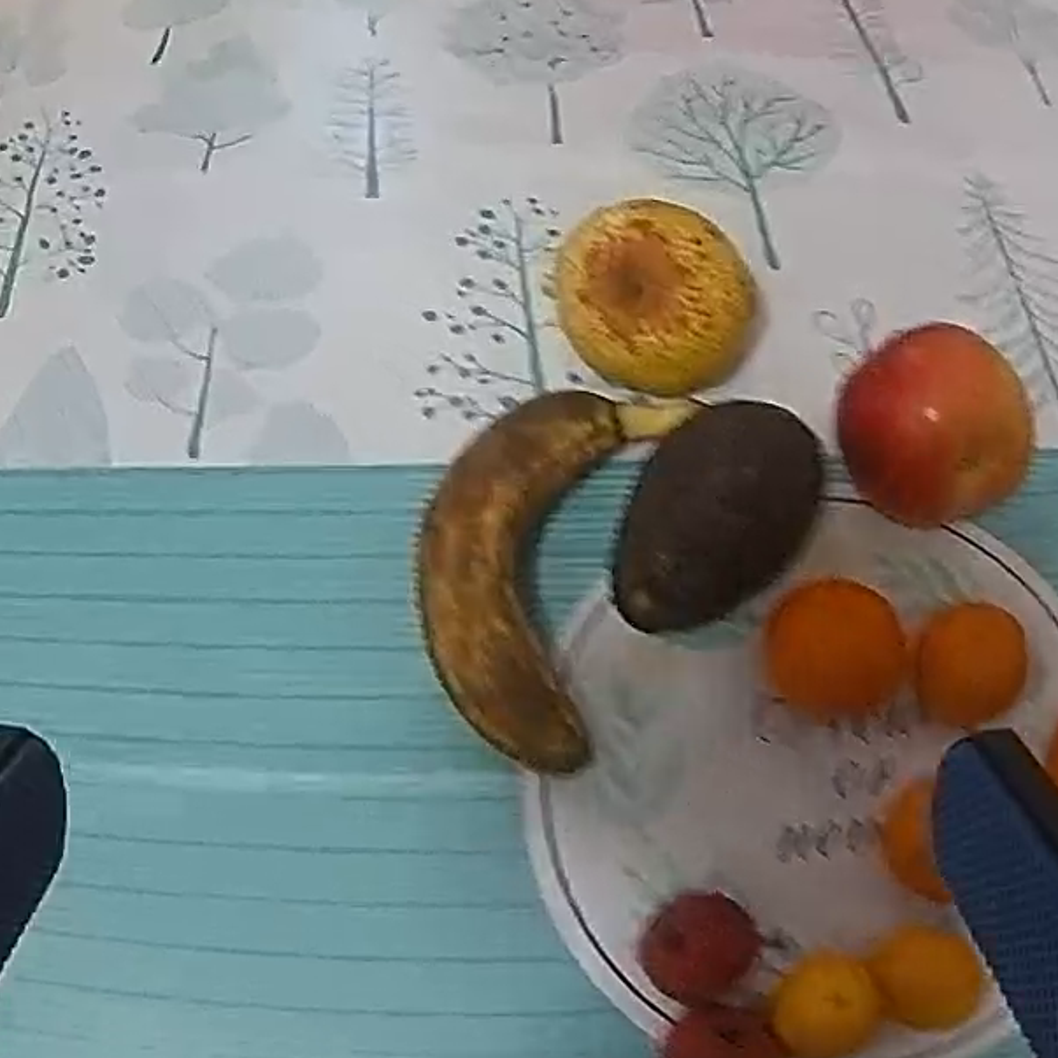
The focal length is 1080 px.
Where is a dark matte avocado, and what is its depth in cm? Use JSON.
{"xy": [716, 518], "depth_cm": 31.7}
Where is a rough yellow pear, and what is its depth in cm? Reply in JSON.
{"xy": [655, 295], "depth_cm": 35.8}
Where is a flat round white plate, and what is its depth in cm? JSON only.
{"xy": [634, 743], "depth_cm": 32.6}
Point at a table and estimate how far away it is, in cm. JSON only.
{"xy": [213, 164], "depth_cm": 46.8}
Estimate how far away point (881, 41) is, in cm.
50.5
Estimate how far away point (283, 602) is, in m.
0.35
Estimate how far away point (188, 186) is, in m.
0.46
